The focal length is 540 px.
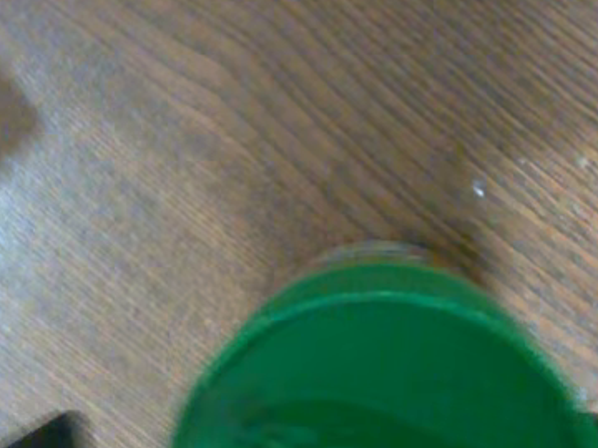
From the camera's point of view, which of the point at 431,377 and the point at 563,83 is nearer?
the point at 431,377

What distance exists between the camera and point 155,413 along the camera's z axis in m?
0.169

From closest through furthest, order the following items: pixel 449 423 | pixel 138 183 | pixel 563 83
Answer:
1. pixel 449 423
2. pixel 563 83
3. pixel 138 183

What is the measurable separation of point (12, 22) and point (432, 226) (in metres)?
0.141

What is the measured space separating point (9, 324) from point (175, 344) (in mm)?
56

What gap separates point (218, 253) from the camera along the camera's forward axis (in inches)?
6.44

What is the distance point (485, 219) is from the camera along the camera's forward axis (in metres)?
0.151

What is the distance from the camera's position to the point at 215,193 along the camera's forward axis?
16.3 cm

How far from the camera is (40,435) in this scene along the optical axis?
8.3 cm

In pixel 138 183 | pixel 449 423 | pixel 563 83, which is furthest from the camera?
pixel 138 183

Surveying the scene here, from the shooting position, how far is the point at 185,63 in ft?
0.532

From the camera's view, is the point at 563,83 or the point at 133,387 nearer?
the point at 563,83

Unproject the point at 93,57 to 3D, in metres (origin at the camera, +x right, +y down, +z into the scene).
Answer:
(-0.061, -0.050, 0.167)

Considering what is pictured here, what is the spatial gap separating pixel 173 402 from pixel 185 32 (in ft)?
0.369

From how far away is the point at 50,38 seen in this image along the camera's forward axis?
16.8cm

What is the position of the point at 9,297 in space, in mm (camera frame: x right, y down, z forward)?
(-93, 24, 175)

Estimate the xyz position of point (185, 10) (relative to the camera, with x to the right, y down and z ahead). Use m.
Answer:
(-0.033, -0.062, 0.161)

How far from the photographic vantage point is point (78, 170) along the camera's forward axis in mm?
169

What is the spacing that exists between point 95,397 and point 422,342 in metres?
0.134

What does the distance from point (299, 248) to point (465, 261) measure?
0.158ft

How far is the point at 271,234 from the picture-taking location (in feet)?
0.528

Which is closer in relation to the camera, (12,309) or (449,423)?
(449,423)

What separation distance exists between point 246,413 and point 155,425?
0.105 metres
